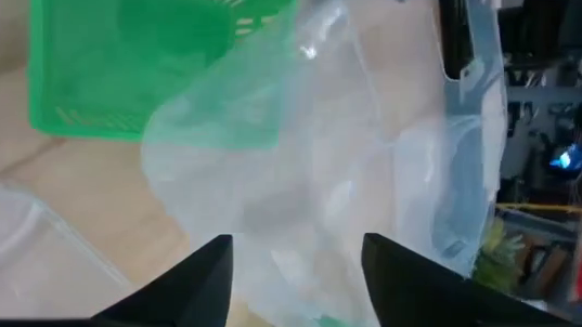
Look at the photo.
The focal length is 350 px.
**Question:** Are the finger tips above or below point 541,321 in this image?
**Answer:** above

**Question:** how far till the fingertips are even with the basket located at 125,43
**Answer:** 14.6 centimetres

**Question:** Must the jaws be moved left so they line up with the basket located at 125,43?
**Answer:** yes

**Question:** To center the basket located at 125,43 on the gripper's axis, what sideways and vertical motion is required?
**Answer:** left by 9.9 centimetres, up by 6.2 centimetres

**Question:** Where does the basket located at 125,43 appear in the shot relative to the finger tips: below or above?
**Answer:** above

